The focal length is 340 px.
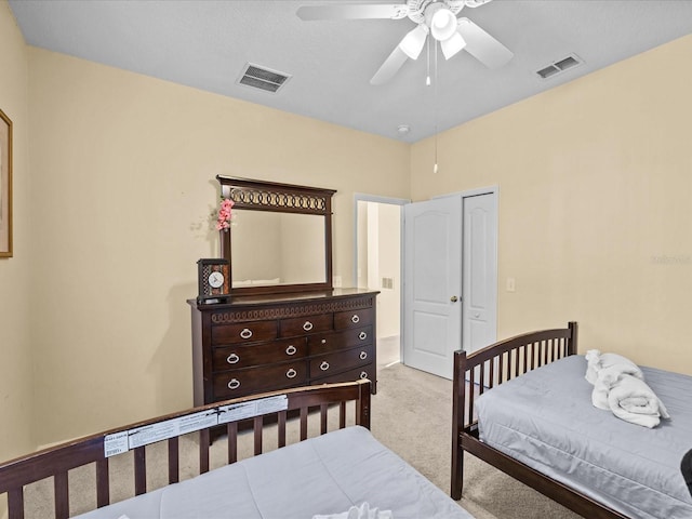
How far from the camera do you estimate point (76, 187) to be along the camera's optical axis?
2.48m

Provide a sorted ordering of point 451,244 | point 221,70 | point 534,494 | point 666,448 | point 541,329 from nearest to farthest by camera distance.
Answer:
point 666,448 → point 534,494 → point 221,70 → point 541,329 → point 451,244

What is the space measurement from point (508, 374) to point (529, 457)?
601 millimetres

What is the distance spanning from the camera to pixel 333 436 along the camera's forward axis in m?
1.42

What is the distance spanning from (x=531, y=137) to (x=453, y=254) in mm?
1327

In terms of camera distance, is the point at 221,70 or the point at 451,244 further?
the point at 451,244

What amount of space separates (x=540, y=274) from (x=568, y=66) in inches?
66.5

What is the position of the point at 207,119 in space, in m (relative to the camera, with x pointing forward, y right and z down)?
(2.99, -1.21, -1.22)

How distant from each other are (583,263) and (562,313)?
46 centimetres

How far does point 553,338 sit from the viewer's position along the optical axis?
8.39 feet

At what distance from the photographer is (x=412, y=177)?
438 cm

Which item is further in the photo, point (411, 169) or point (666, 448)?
point (411, 169)

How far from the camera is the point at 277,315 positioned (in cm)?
275

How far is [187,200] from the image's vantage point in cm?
290

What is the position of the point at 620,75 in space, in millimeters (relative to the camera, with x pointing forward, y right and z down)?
(2590, 2070, -1392)

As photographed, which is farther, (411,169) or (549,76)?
(411,169)

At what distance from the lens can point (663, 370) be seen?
2.28 metres

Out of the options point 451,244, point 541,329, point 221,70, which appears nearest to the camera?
point 221,70

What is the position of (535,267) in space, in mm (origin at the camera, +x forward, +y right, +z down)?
(3154, 1745, 75)

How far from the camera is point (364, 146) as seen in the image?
398 centimetres

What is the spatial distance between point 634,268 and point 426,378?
2.19m

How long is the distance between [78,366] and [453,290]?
3381mm

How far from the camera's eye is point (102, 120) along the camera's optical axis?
8.41 feet
